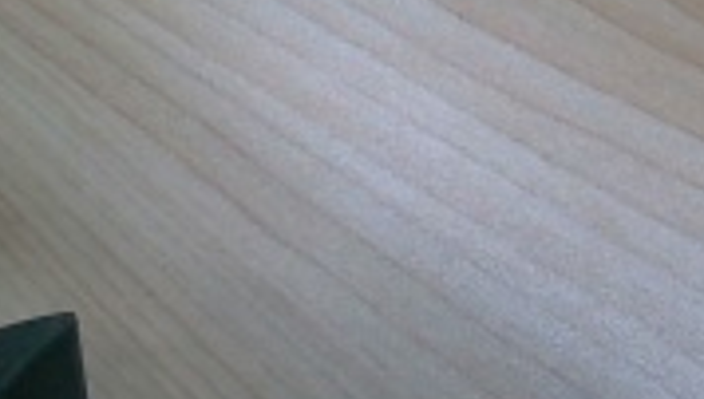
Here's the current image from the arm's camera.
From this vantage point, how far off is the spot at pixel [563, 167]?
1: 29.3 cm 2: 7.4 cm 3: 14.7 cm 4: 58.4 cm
3
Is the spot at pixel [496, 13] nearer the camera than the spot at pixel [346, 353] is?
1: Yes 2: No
2
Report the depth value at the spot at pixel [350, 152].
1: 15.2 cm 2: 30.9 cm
1
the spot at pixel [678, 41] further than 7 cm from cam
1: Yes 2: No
1
